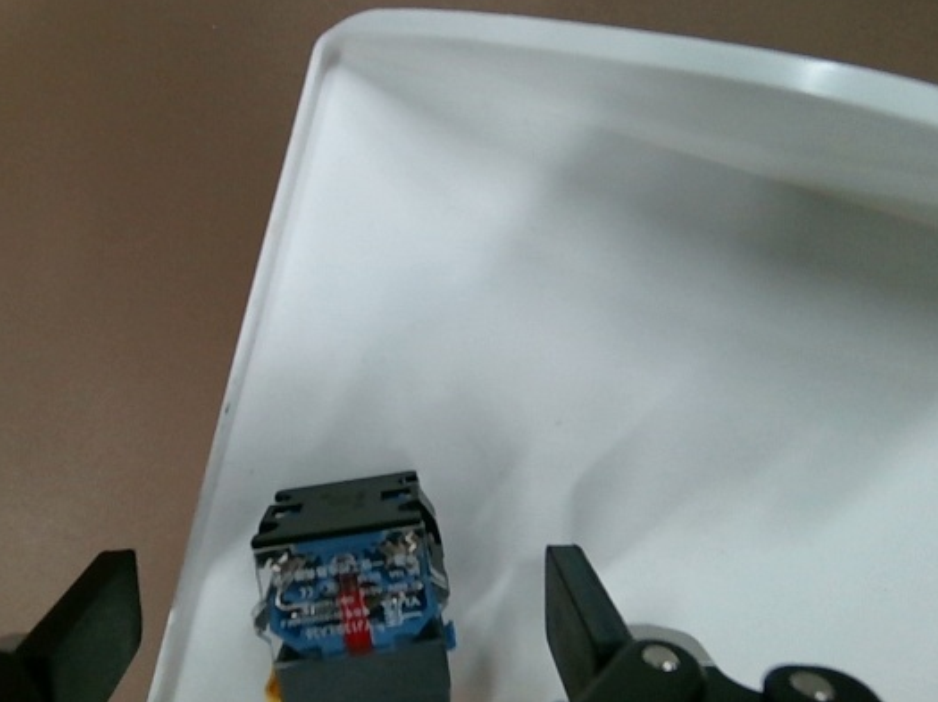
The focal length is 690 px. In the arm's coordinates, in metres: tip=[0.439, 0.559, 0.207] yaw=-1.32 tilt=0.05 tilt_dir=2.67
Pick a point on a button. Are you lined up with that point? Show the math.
Button: pixel (349, 592)
Spot straight below the gripper: (343, 559)
Gap right in the image: about 0.004 m
Gap up in the image: about 0.006 m, ignoring height (the point only appears below the landing spot because of the viewpoint)
Image right, in the arm's axes = (cos(yaw), sin(yaw)) = (cos(-1.32), sin(-1.32)) = (0.248, -0.969)
Image up, in the arm's axes = (-sin(yaw), cos(yaw)) = (0.969, 0.248)
Move = gap right * image right + gap up * image up = 0.004 * (0.248, -0.969) + 0.006 * (0.969, 0.248) = (0.007, -0.002) m
Goal = tip + move = (0.439, 0.559) + (0.007, -0.002) = (0.446, 0.557) m
Distance to move = sqrt(0.007^2 + (-0.002)^2) = 0.007 m
Lined up (within 0.02 m)? 0.007 < 0.02, so yes
